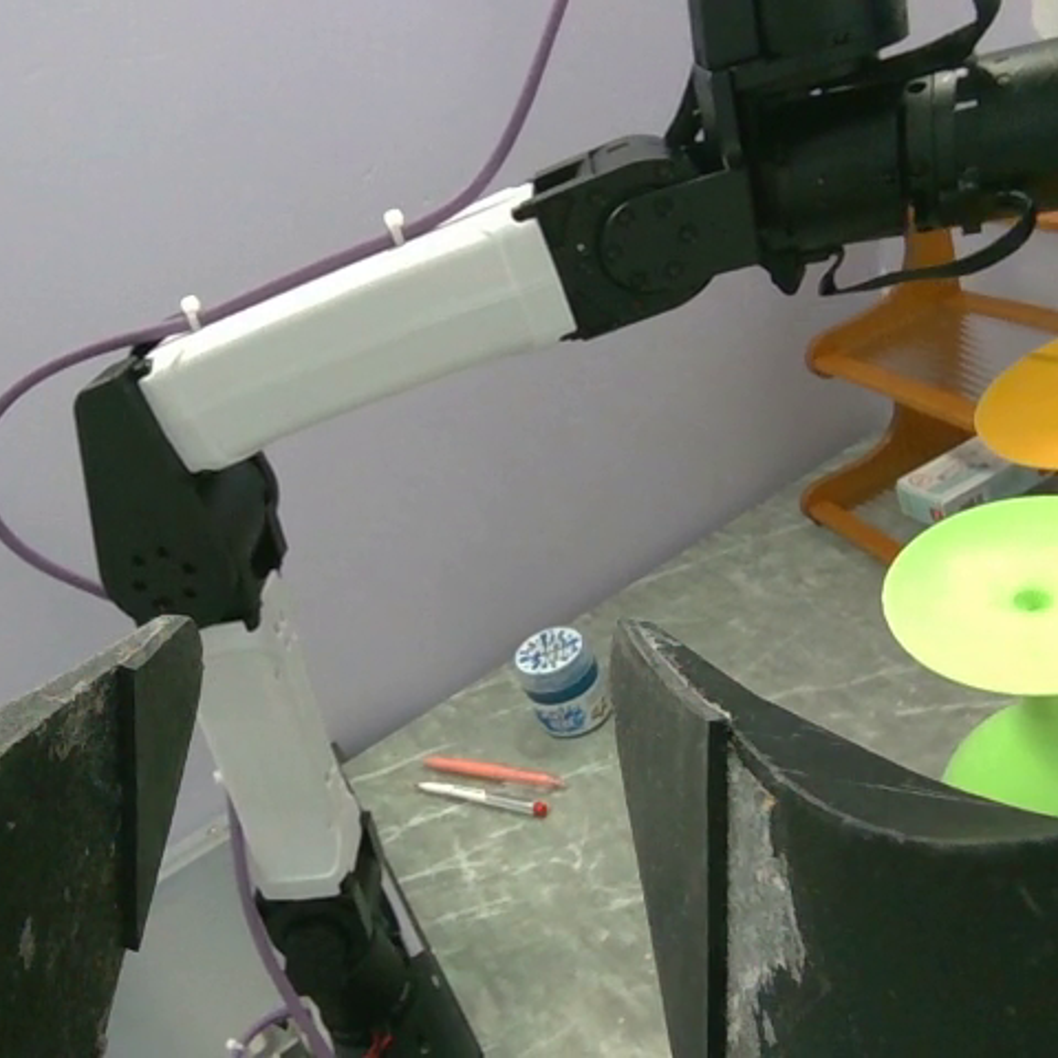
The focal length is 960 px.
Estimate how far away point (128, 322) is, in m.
0.735
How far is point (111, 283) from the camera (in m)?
0.721
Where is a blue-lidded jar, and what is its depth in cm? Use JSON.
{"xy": [556, 666], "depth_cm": 77.2}
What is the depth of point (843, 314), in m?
0.972
